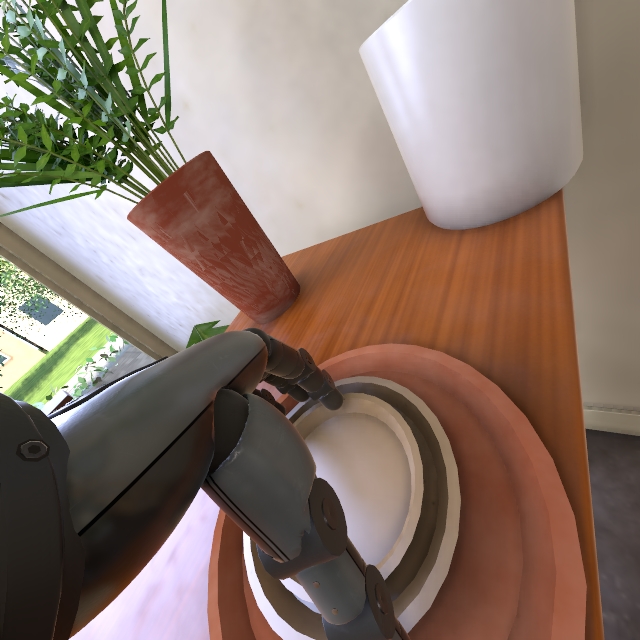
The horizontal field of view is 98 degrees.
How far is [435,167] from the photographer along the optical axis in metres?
0.263

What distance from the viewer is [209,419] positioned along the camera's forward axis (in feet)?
0.239

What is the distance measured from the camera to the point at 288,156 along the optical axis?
484 millimetres

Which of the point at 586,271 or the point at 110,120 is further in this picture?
the point at 586,271

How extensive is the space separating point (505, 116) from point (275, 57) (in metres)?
0.330

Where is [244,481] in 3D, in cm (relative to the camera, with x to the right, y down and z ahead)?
(-2.1, 4.4, 7.6)

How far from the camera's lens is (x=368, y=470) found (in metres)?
0.163

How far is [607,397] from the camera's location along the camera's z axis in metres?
0.607

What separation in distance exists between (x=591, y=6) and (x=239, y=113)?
0.437 meters

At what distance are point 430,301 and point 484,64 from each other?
0.574 feet

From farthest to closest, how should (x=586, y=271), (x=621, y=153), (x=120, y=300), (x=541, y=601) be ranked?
(x=120, y=300) → (x=586, y=271) → (x=621, y=153) → (x=541, y=601)

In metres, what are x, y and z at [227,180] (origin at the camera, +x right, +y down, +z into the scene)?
(-0.113, -0.171, 0.341)

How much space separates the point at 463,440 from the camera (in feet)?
0.514

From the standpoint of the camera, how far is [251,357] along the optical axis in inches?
4.29

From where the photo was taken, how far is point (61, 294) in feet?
5.153

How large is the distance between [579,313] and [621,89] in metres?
0.334

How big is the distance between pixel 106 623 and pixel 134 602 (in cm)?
2.9

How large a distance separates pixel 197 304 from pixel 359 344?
1050 millimetres

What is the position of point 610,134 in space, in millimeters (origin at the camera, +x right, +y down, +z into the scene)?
(320, -204, 306)

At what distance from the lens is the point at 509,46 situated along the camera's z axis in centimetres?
19.2

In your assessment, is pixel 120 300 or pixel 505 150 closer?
pixel 505 150

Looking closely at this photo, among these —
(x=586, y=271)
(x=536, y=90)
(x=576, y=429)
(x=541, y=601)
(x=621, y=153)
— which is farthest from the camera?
(x=586, y=271)

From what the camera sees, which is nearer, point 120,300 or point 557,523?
point 557,523
